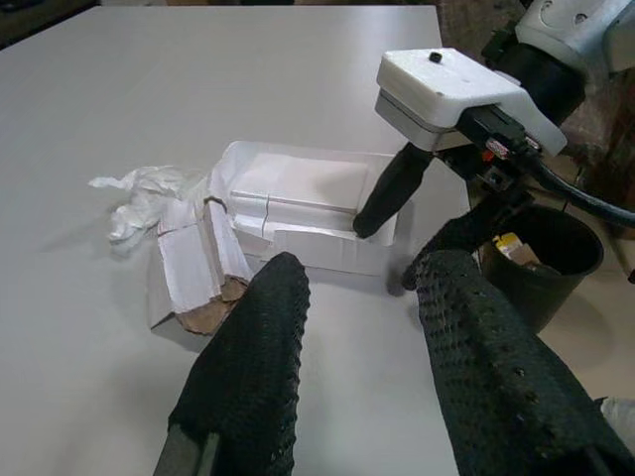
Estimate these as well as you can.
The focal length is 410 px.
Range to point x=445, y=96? 15.2 cm.
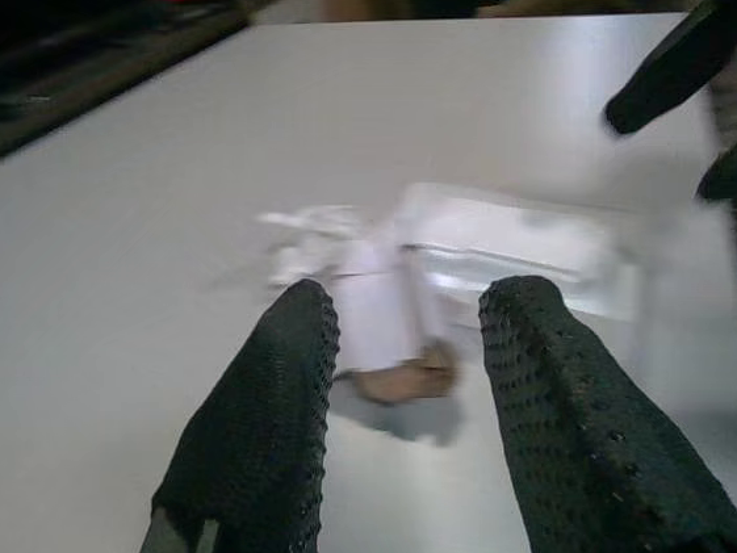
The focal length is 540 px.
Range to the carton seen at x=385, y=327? 26.7 cm.
